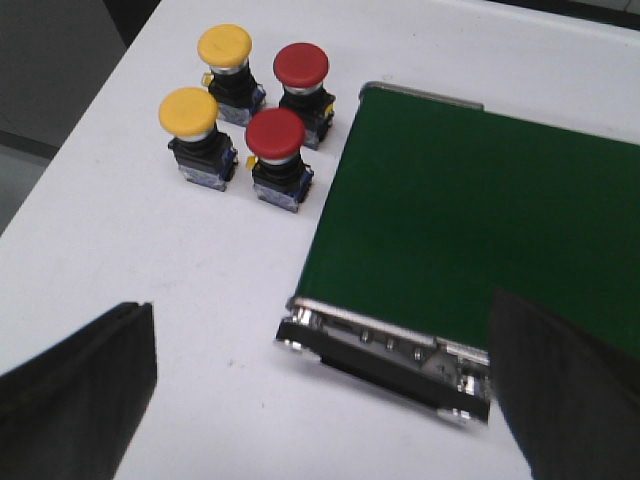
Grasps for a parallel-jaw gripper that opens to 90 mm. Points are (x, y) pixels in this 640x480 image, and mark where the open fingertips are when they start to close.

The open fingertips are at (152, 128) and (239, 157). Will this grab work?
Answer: Yes

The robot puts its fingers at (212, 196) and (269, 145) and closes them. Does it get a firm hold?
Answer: No

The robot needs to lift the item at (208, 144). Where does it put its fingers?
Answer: [[158, 152], [239, 122]]

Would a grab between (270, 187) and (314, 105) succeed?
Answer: No

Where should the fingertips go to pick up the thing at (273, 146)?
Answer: [[235, 165], [322, 148]]

